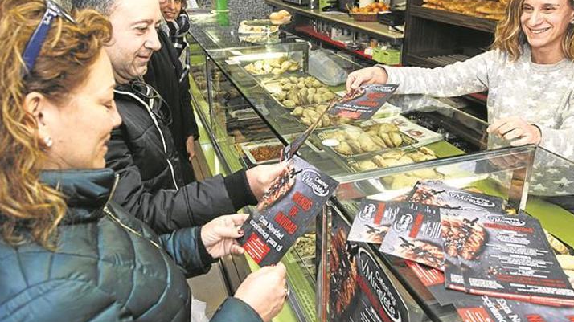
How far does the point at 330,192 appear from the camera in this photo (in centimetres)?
107

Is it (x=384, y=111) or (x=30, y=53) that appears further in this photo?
(x=384, y=111)

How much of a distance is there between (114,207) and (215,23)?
124 inches

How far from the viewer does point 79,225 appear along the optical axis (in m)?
0.80

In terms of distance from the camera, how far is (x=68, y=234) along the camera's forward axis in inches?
30.4

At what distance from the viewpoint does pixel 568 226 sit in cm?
130

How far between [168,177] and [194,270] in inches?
14.9

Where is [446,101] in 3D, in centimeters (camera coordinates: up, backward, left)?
(25, -195, -67)

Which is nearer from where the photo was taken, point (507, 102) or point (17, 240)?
point (17, 240)

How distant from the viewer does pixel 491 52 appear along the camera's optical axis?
2.09 m

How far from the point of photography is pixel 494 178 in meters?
1.27

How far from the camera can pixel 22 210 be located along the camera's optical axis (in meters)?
0.71

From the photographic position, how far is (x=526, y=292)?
2.50 feet

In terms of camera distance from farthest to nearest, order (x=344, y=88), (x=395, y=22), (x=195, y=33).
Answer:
(x=395, y=22), (x=195, y=33), (x=344, y=88)

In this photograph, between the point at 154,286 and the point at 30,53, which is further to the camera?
the point at 154,286

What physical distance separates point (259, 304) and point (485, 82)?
63.6 inches

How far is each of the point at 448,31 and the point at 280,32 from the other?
175cm

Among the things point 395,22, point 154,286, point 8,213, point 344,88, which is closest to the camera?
point 8,213

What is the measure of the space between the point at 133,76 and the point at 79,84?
2.48 ft

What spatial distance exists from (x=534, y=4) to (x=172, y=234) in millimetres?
1608

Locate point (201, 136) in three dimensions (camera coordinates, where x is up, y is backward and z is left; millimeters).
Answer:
(172, -3226, 591)

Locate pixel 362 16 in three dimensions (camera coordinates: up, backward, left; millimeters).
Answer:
(1444, -4640, -758)

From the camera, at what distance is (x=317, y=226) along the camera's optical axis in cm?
120
